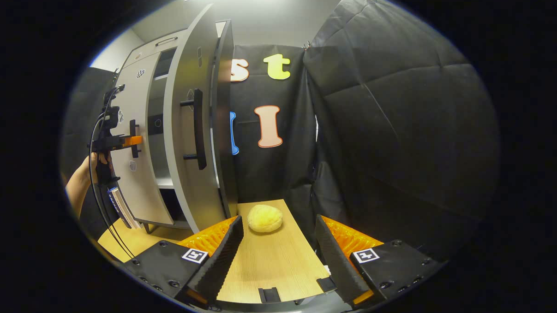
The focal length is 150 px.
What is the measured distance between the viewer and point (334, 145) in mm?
725

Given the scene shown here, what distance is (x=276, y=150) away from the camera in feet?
3.145

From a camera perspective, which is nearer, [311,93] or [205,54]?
[205,54]

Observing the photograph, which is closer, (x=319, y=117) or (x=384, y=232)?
(x=384, y=232)

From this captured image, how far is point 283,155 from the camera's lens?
975 mm

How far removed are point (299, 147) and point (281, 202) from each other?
0.416m

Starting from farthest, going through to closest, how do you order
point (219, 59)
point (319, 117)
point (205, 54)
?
point (319, 117) → point (219, 59) → point (205, 54)

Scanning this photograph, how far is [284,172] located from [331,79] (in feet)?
2.324

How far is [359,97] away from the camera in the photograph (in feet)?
1.351

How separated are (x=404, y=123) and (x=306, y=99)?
735mm

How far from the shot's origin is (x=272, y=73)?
874 mm

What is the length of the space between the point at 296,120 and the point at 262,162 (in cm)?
37.9

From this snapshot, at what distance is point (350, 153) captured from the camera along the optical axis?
0.578m

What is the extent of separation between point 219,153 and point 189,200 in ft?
0.741

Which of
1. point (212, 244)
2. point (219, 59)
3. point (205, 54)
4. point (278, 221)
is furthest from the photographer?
point (278, 221)

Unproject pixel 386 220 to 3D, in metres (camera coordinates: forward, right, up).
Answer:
(0.391, 0.393, -0.267)

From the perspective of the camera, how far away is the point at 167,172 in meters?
0.496

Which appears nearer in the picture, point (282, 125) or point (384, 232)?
point (384, 232)

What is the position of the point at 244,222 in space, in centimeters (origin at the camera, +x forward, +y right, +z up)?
(64.9, -16.6, -36.9)

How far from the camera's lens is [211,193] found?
332 millimetres

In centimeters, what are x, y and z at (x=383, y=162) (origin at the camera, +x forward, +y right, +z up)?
(38.6, 33.0, -2.0)

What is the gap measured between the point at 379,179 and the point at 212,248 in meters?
0.520

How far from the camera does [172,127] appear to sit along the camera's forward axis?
0.154 meters
